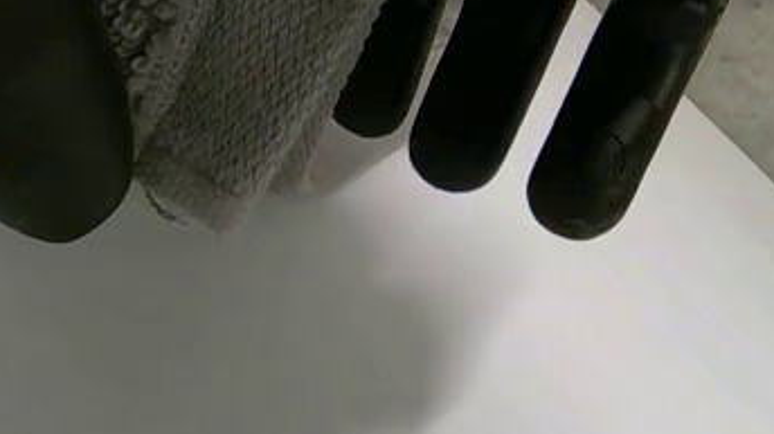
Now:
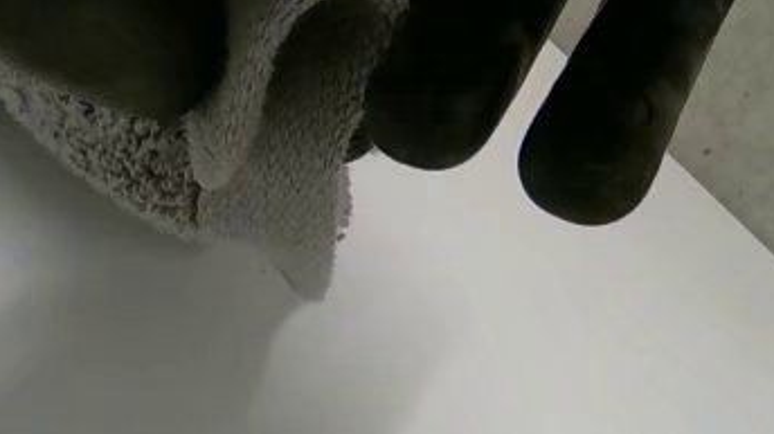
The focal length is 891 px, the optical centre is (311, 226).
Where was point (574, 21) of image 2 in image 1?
[760, 118]
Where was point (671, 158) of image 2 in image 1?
out of view
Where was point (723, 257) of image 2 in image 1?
out of view
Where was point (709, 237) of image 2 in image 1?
out of view
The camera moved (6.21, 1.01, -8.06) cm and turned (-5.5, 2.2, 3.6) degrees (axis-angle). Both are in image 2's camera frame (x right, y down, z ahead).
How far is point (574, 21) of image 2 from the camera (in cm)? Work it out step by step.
In image 1: (760, 118)
Lens distortion: small
Without the rotation = (760, 118) rotated by (5.5, -2.2, -3.6) degrees = (715, 6)
Shift in x = 715 - 574 = 141 px
Pixels from centre = 715 - 311 = 404 px
Depth = (focal length * move right - pixels from centre * move ahead) / shift = (891 * 6.21 - 404 * (-8.06)) / 141 = (5533.11 - (-3256.24)) / 141 = 8789.35 / 141 = 62.3 cm
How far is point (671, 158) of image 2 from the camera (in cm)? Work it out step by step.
In image 1: out of view, so can't triangulate
Estimated depth: about 60.3 cm
